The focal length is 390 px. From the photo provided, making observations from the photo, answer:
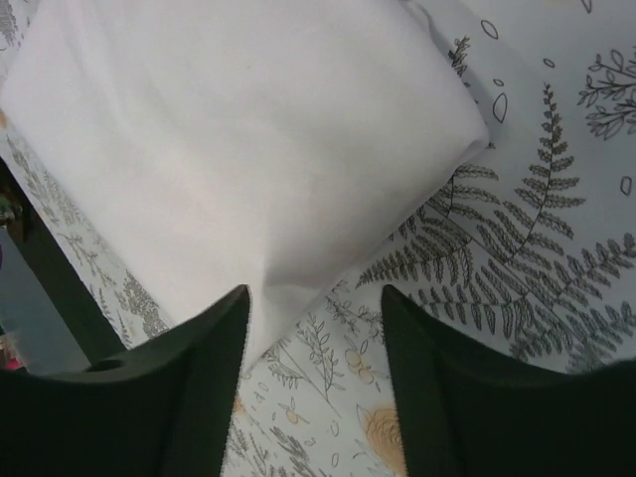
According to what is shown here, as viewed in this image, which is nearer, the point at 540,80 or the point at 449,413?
the point at 449,413

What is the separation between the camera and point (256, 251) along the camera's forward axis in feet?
0.552

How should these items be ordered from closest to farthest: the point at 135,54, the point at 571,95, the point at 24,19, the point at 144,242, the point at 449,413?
the point at 449,413 → the point at 571,95 → the point at 135,54 → the point at 144,242 → the point at 24,19

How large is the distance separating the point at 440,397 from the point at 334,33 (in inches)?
4.35

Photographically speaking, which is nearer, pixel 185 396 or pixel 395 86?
pixel 185 396

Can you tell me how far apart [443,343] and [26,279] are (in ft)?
2.012

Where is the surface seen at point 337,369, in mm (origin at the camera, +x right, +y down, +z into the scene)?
(10, 64, 199)

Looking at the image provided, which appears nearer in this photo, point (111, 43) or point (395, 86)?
point (395, 86)

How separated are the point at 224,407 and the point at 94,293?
1.086 ft

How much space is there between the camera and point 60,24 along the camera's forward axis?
0.208 m

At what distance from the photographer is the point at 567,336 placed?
0.414ft

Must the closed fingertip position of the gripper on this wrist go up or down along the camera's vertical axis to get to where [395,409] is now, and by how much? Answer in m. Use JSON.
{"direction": "down", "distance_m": 0.060}

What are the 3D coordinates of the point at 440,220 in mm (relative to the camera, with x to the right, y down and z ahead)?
(44, -8, 140)

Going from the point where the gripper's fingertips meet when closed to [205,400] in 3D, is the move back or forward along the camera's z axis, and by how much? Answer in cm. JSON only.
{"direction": "back", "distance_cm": 5.7}

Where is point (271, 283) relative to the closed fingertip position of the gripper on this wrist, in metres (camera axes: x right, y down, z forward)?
(-0.019, -0.001, 0.021)

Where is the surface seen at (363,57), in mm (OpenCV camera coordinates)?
(14, -58, 122)

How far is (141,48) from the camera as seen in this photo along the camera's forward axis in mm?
175

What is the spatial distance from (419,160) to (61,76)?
21.3cm

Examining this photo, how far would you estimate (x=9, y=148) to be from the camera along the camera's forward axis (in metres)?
0.398

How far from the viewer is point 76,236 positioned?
360 mm

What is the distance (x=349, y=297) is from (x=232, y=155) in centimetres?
8.1

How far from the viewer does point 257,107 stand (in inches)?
5.72

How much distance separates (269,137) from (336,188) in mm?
33

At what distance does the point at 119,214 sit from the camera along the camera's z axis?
22.0 centimetres

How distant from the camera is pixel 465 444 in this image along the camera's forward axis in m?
0.065

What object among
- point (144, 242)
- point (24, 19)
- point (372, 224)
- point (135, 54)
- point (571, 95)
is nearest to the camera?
point (571, 95)

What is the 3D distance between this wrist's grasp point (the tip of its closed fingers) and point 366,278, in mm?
30
